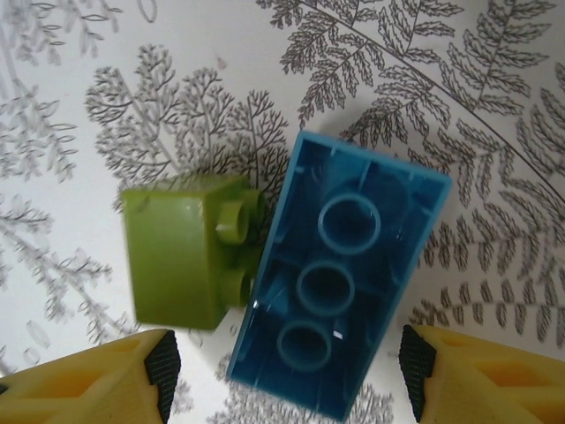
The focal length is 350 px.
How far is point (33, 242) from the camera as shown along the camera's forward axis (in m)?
0.118

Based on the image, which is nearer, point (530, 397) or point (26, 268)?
point (530, 397)

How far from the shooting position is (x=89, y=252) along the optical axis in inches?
4.49

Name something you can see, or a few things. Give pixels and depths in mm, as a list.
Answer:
- blue brick (340, 283): 80 mm
- lime green brick (181, 252): 72 mm

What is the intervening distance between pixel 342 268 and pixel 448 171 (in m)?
0.039

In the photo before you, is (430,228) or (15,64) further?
(15,64)

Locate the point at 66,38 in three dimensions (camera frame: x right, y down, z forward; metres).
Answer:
(-0.063, -0.050, 0.099)

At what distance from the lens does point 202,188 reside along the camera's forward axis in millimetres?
74

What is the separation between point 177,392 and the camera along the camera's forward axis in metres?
0.121

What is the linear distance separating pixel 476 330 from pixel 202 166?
90mm

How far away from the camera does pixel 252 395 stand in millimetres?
115

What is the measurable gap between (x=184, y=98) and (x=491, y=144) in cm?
8.2

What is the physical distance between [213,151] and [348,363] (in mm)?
67

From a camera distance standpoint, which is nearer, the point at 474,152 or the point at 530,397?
the point at 530,397

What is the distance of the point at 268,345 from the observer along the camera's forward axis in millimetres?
88

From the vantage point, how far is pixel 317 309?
0.079 meters

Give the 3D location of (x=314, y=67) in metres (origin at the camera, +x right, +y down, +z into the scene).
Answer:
(0.008, -0.037, 0.088)

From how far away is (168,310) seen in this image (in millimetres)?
76
